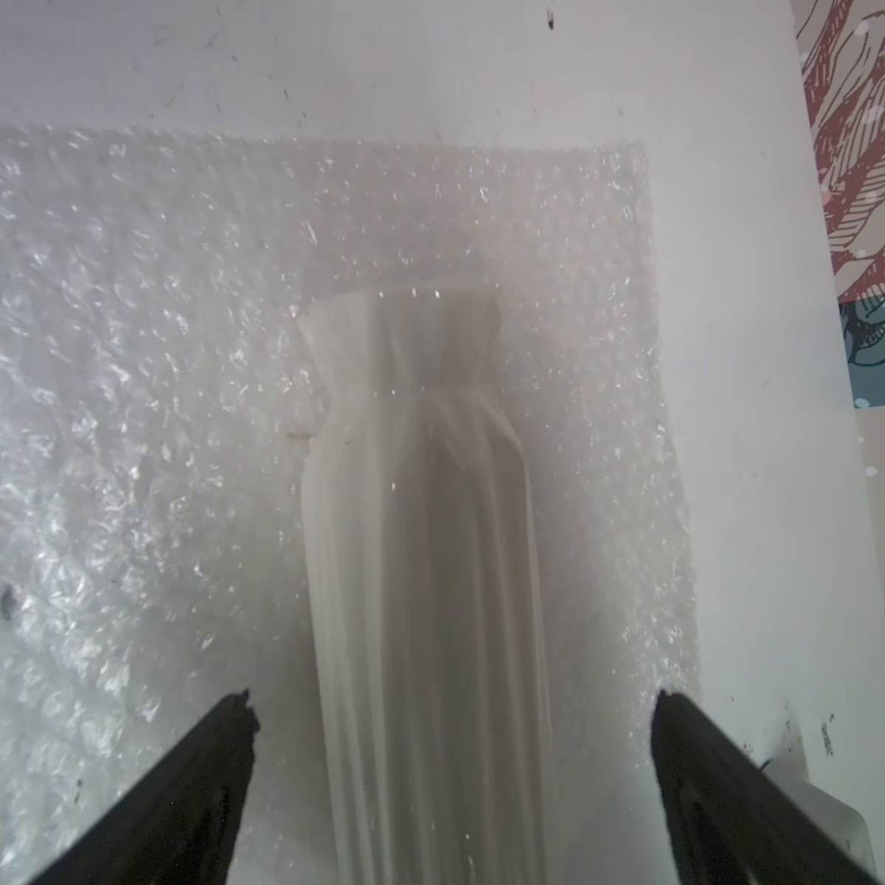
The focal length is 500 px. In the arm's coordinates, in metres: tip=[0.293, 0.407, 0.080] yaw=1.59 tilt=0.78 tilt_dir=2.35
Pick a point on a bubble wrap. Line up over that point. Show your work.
Bubble wrap: at (40, 400)
Spot straight below the gripper: (329, 625)
Gap right in the picture ≈ -0.069 m
Gap up in the picture ≈ 0.058 m
Picture right, in the arm's axes = (cos(yaw), sin(yaw)) = (cos(1.59), sin(1.59)) = (-0.019, 1.000)
Picture up, in the arm's axes = (-sin(yaw), cos(yaw)) = (-1.000, -0.019)
Move = gap right × picture right + gap up × picture up = -0.069 × (-0.019, 1.000) + 0.058 × (-1.000, -0.019) = (-0.057, -0.070) m
Goal = tip + move = (0.293, 0.407) + (-0.057, -0.070) = (0.236, 0.337) m
Length of the move = √((-0.057)² + (-0.070)²) = 0.090 m
Lined up to begin with (within 0.02 m)? 0.090 ≥ 0.02, so no
